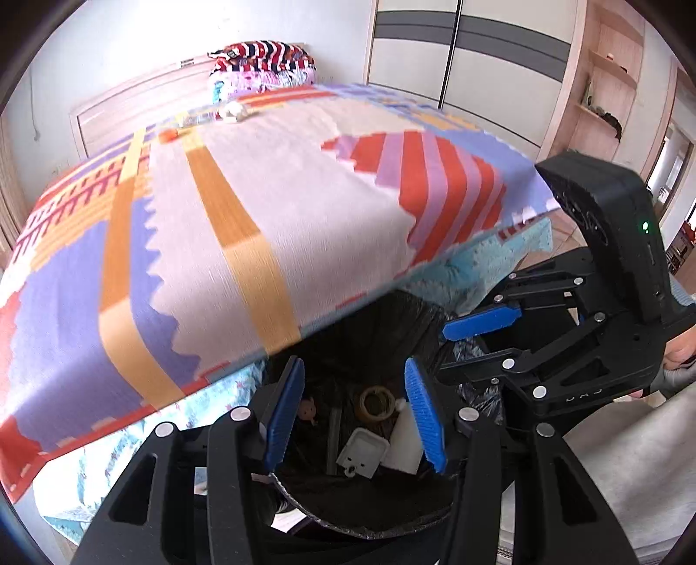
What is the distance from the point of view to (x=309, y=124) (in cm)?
28.2

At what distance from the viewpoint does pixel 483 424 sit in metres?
0.07

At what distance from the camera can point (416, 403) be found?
0.329 ft

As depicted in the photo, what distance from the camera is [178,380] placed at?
5.13 inches

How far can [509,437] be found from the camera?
0.07m

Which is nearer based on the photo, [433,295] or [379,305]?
[379,305]

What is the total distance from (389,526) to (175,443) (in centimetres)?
18.9

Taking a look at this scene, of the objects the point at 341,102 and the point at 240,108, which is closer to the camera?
the point at 240,108

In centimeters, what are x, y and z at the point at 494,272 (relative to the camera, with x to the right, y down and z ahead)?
(33.6, -6.0, 58.3)

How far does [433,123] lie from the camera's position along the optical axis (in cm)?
34.8

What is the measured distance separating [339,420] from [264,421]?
0.29 m

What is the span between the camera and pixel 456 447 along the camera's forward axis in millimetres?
67

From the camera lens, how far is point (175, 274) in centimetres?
12.6

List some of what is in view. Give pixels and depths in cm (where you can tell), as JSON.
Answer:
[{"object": "bed", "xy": [304, 195], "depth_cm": 17.9}, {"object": "tape ring", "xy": [376, 401]}]

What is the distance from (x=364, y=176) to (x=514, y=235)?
0.37 meters

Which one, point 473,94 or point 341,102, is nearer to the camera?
point 341,102

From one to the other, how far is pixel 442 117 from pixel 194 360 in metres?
0.52

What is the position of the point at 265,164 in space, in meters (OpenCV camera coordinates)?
(-0.080, -0.117, 0.206)
